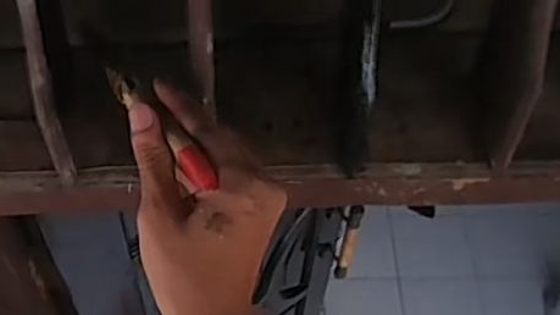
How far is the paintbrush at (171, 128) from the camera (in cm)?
39.6
